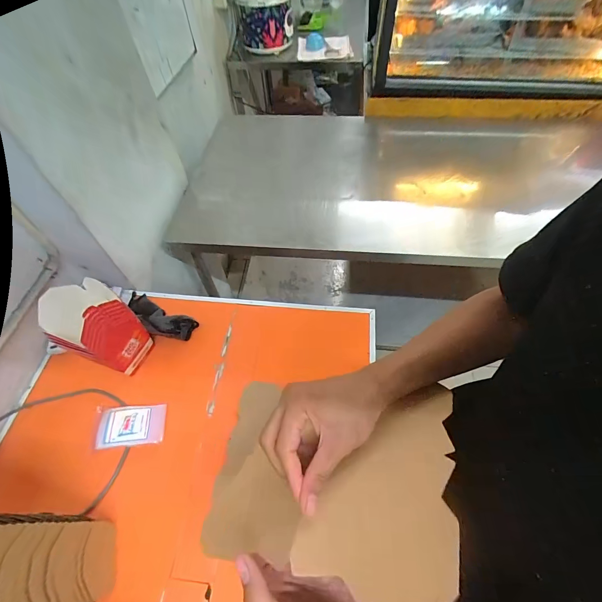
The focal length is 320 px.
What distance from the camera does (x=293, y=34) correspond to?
56.97 inches

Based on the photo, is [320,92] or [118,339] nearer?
[118,339]

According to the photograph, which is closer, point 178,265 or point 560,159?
point 178,265

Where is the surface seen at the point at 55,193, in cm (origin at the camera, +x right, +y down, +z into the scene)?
(-46.7, -20.4, 61.2)

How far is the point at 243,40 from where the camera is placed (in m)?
1.419

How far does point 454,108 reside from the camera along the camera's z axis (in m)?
1.181

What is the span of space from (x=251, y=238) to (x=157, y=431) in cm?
51.7

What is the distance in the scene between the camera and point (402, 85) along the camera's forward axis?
116.5 centimetres

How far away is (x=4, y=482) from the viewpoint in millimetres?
628

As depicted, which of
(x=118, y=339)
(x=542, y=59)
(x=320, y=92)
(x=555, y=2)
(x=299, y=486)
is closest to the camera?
(x=299, y=486)

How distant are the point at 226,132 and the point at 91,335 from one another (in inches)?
43.17

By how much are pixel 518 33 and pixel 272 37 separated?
3.162ft

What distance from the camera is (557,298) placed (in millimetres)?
323

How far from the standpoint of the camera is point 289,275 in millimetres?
1640

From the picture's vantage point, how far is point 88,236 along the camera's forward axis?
689 mm

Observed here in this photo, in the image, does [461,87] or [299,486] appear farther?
[461,87]

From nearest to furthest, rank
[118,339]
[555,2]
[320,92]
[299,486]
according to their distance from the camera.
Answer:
[299,486] < [118,339] < [555,2] < [320,92]

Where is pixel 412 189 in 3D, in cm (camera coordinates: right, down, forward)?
(49.1, -48.9, 141.6)

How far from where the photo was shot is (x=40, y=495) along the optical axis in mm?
655

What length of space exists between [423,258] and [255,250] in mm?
465

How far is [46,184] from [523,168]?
1592mm

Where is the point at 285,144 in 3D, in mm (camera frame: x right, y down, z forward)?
(-61, -615, 1267)

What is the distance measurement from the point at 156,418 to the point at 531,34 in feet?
5.393
